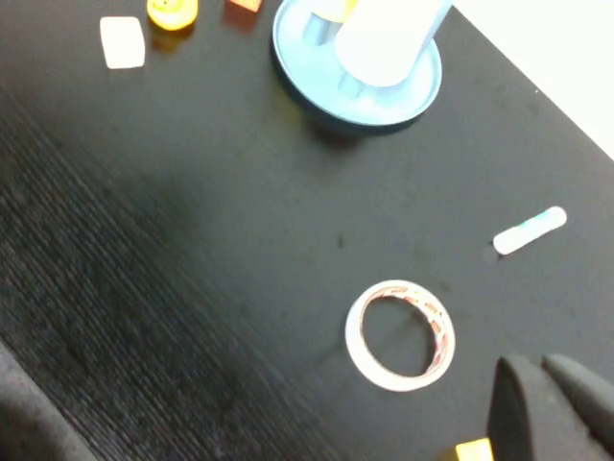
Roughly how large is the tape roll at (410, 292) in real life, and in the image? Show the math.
Real size: about 9.3 cm
Edges: (374, 285), (424, 385)
Size in pixels = sqrt((424 - 374)^2 + (385 - 285)^2) = 112 px
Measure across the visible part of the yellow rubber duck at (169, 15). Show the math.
Real size: about 4.5 cm
Edges: (149, 15), (196, 15)
Size in pixels = 196 - 149 = 47 px
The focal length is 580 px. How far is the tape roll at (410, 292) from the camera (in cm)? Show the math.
Distance from the camera = focal length * real size / size in pixels = 580 * 9.3 / 112 = 48.2 cm
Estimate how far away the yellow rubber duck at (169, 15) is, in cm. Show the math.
Distance from the camera = focal length * real size / size in pixels = 580 * 4.5 / 47 = 55.5 cm
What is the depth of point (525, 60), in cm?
70.4
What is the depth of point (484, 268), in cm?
57.1
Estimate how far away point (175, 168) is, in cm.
52.0
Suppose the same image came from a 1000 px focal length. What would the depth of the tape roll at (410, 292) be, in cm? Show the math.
Distance from the camera = focal length * real size / size in pixels = 1000 * 9.3 / 112 = 83.0 cm
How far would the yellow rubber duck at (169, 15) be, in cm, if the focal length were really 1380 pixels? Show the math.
Distance from the camera = focal length * real size / size in pixels = 1380 * 4.5 / 47 = 132.1 cm
